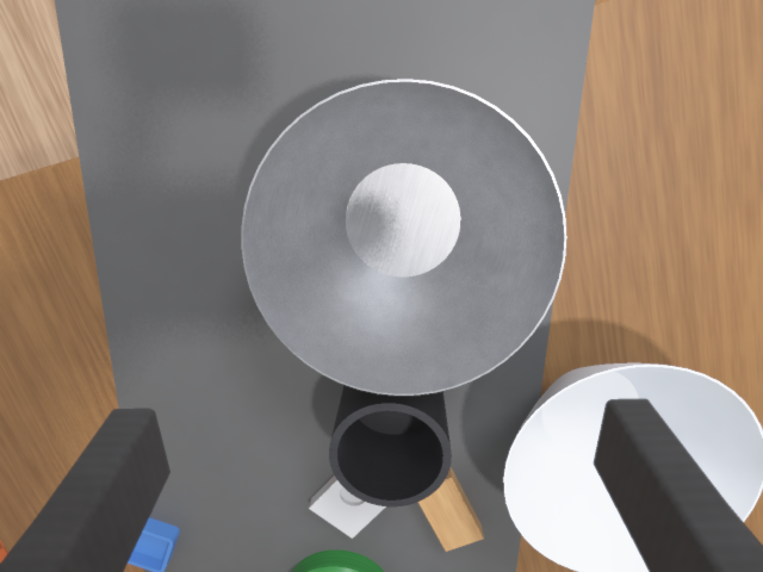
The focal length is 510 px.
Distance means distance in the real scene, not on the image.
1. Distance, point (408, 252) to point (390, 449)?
14.2 cm
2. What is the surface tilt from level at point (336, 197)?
49°
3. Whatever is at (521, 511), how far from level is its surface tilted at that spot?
65°
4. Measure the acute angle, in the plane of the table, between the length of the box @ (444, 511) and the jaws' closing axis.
65°
